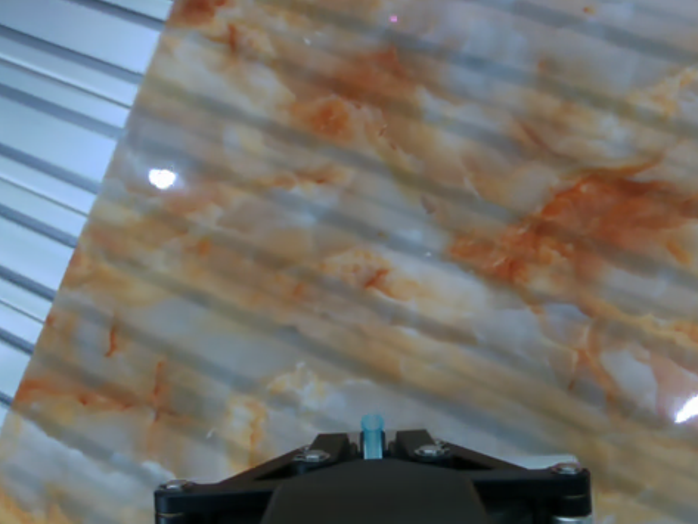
Tell me if the spot at x=298, y=25 is farther away than the spot at x=661, y=235.
Answer: yes
How far away does the spot at x=529, y=231 sit from the point where this was shot in cm? Just the number.
Answer: 39.6
I want to know how far the spot at x=623, y=408 is from the camera. Answer in cm. Just the number.
Answer: 37.5
Now find how far the spot at x=592, y=67 is from the spot at x=298, y=25. Answer in cm. Just the number.
Answer: 18.8
